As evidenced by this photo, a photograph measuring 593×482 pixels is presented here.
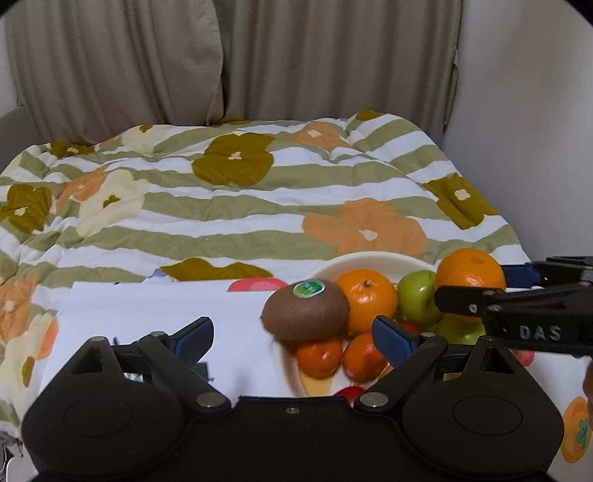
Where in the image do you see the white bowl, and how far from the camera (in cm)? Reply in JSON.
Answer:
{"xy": [371, 258], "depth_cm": 27.4}

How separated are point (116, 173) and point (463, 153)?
4.604 ft

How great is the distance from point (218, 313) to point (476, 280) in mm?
229

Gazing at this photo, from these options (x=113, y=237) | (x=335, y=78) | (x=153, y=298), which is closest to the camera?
(x=153, y=298)

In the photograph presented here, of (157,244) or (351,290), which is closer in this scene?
(351,290)

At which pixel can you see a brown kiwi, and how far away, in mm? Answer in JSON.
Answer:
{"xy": [306, 315], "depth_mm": 188}

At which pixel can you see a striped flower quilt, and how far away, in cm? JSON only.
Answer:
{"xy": [241, 208], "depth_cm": 67.1}

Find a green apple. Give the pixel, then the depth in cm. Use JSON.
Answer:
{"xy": [419, 297], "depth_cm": 22.1}

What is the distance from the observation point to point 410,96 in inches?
41.70

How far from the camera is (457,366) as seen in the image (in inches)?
3.37

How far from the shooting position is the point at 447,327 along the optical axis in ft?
0.616

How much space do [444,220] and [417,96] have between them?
0.816m

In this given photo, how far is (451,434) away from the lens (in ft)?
0.142

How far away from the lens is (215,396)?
0.209 feet

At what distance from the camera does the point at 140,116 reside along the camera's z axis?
3.229 feet

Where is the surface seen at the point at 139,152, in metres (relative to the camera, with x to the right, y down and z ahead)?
(-0.613, -0.423, 0.933)

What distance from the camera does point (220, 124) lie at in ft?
3.391

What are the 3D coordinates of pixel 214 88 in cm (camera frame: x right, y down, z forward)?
(-28.9, -63.2, 86.3)

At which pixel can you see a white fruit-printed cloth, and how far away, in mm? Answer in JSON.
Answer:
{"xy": [148, 312], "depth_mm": 260}

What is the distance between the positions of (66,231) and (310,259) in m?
0.703

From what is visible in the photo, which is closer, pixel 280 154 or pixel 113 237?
pixel 113 237

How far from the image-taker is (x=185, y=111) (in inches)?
37.89
